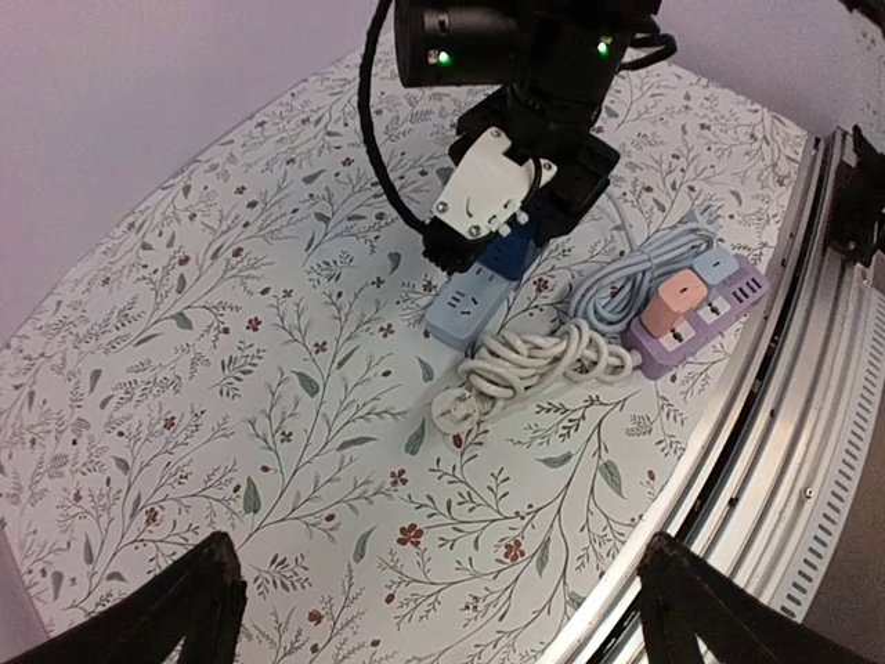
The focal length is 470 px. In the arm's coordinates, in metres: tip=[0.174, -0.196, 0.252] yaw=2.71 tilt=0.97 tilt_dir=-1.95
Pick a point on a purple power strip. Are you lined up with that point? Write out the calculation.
Purple power strip: at (733, 298)
Going straight down, the gripper lands at: (468, 575)
Offset right in the picture ≈ 0.246 m
Offset up in the picture ≈ 0.206 m
Picture right, in the arm's axes = (cos(yaw), sin(yaw)) = (cos(2.71), sin(2.71)) = (-0.908, 0.418)
Picture up, in the arm's axes = (-sin(yaw), cos(yaw)) = (-0.418, -0.908)
Move = offset right × picture right + offset up × picture up = 0.246 × (-0.908, 0.418) + 0.206 × (-0.418, -0.908) = (-0.309, -0.084) m
Target = tip + move = (0.174, -0.196) + (-0.309, -0.084) = (-0.135, -0.280) m
Distance to move = √((-0.309)² + (-0.084)²) = 0.320 m
Lined up (within 0.02 m)? 0.320 ≥ 0.02, so no
